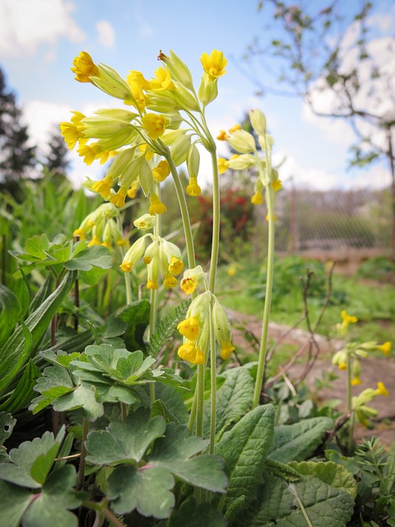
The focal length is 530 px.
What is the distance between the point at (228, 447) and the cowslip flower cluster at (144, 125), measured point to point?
18.2 cm
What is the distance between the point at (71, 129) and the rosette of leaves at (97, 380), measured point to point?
12.7 cm
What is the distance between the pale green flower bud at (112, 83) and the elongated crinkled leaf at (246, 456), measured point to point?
21.2 cm
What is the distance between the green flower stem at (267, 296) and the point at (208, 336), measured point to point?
7.6 cm
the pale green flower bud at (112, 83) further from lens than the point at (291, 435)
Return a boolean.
False
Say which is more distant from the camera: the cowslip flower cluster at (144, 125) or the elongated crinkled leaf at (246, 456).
The elongated crinkled leaf
